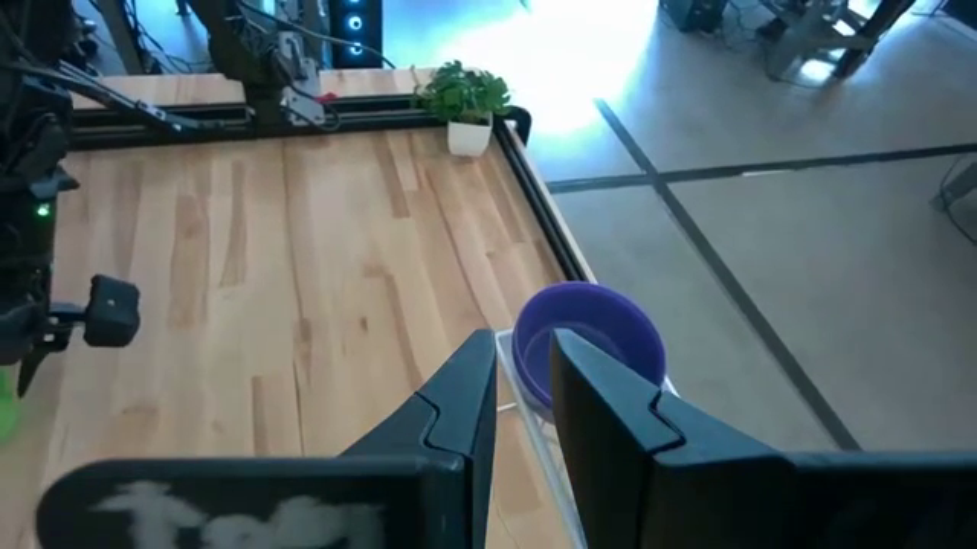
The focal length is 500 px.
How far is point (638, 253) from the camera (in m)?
1.933
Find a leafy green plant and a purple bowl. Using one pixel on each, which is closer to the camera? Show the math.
Leafy green plant: at (463, 96), depth ≈ 72.0 cm
Purple bowl: at (577, 305), depth ≈ 42.7 cm
Comparison: 42.7 < 72.0
Answer: purple bowl
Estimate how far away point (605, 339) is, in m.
0.438
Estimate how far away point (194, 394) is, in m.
0.514
